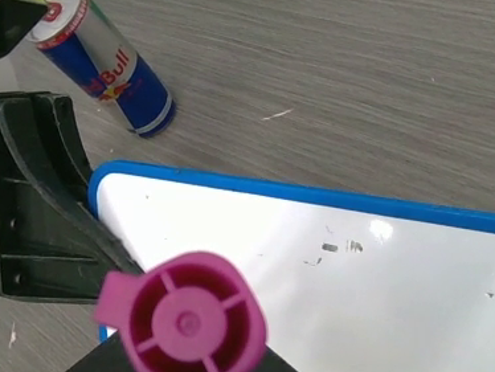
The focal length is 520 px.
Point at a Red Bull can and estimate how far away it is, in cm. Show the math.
Position in the image: (74, 36)
Edge pixels: (77, 83), (126, 40)
Apparent size = √((126 − 77)² + (83 − 40)²) = 65 px
Real size ≈ 4.8 cm
Distance = focal length × real size / apparent size = 520 × 4.8 / 65 = 38.4 cm
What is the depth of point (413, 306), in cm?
19.4
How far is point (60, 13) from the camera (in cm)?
35.4
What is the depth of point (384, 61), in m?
0.375
